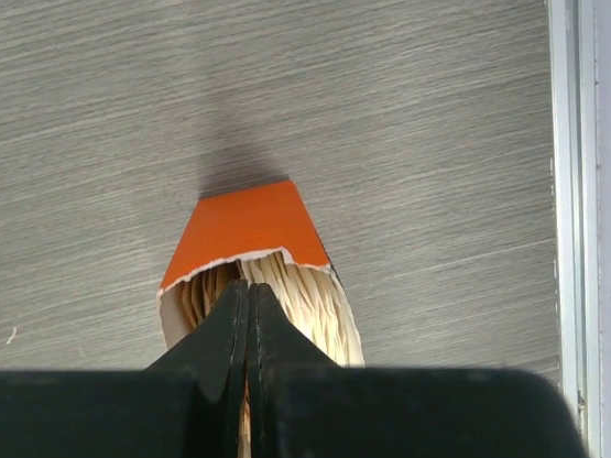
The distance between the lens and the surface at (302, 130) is 26cm.
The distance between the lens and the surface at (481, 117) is 27cm.
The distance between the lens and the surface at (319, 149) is 26cm.
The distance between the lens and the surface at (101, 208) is 25cm.
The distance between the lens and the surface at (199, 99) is 25cm.
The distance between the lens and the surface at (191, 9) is 24cm.
